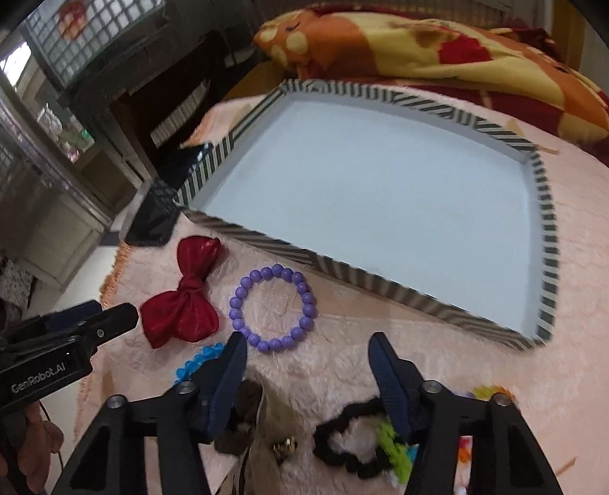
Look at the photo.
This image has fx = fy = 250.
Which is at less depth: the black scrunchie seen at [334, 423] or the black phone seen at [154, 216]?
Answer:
the black scrunchie
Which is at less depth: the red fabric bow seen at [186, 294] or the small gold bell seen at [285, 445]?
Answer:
the small gold bell
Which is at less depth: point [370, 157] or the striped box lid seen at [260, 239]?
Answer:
the striped box lid seen at [260, 239]
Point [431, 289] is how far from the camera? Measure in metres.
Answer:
roughly 0.168 m
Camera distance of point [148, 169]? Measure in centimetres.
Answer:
roughly 40.0 cm
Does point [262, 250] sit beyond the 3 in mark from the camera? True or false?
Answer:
true
